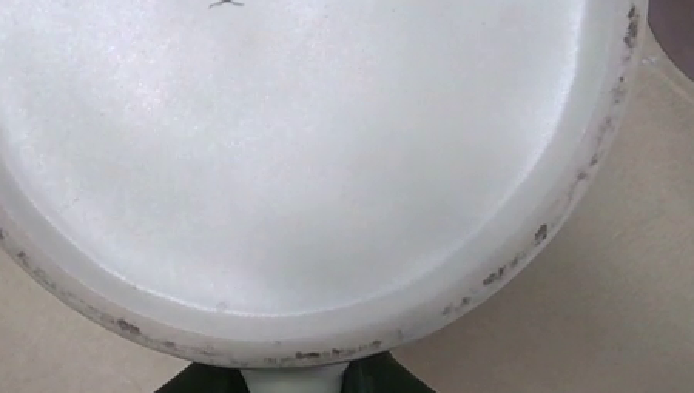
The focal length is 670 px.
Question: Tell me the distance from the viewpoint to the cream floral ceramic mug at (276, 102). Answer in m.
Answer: approximately 0.089 m

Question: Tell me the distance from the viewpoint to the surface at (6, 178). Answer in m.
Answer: approximately 0.090 m

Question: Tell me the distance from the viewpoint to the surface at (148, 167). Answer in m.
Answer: approximately 0.089 m

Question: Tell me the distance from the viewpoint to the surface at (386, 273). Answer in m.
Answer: approximately 0.090 m

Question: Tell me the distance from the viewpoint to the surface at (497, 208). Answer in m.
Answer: approximately 0.089 m

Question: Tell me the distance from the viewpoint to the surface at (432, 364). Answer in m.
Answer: approximately 0.207 m

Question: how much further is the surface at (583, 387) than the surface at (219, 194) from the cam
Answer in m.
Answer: approximately 0.118 m

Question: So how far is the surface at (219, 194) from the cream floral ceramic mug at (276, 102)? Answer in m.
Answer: approximately 0.014 m

